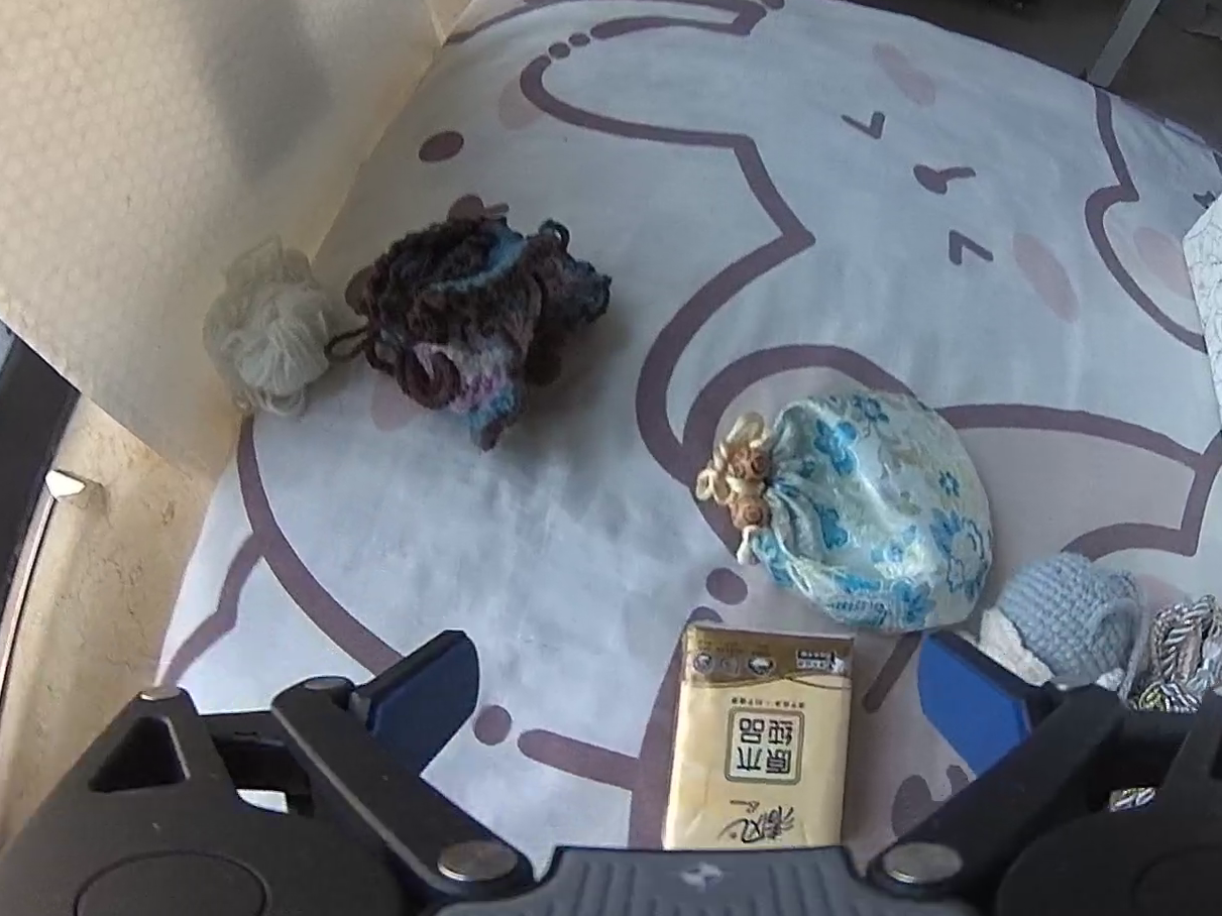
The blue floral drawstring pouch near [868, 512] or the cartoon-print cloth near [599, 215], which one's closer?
the blue floral drawstring pouch
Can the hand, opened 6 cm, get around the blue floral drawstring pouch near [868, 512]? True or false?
false
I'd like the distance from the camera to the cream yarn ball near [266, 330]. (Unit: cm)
25.8 cm
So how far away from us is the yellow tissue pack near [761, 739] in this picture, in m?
0.210 m
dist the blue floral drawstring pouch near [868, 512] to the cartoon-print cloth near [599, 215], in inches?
7.0 in
